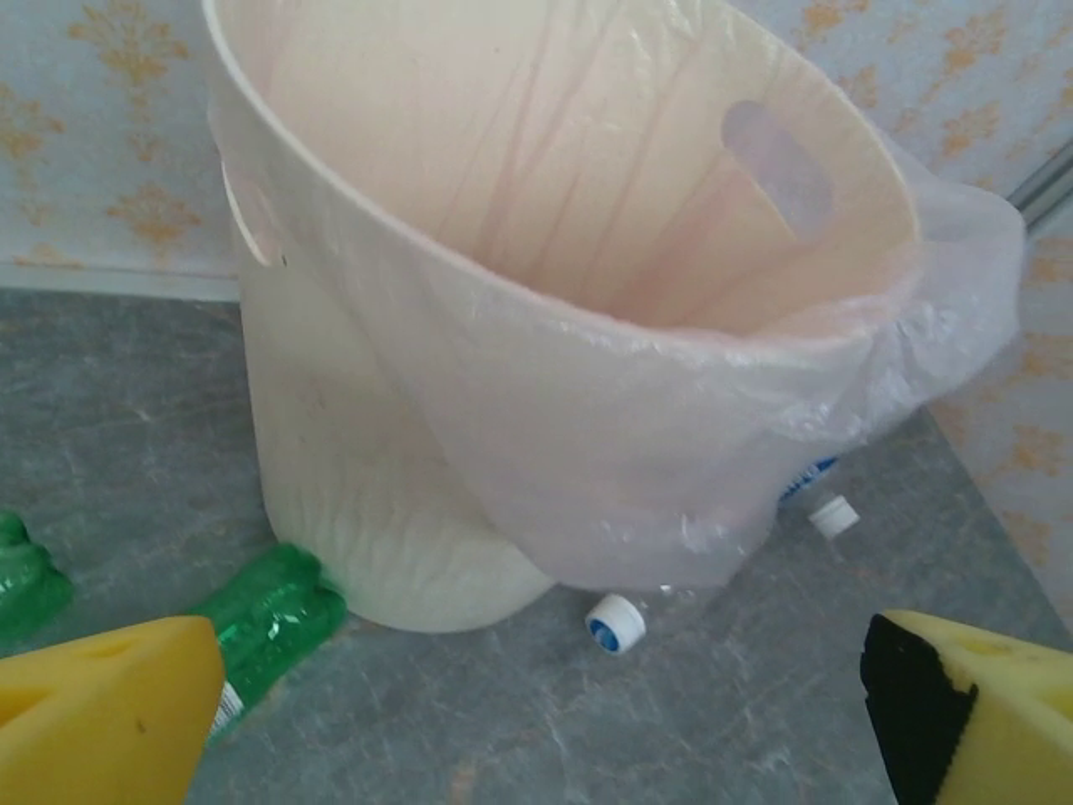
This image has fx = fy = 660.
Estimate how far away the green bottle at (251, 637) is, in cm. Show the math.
Real span ≈ 5.2 cm
Endpoints: (212, 595), (283, 673)
Span in the image = sqrt((283 - 212)^2 + (673 - 595)^2) = 105 px
Depth = focal length * real span / span in the image = 660 * 5.2 / 105 = 32.7 cm
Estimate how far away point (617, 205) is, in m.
0.40
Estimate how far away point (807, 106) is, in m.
0.30
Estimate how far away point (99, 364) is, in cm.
42.6
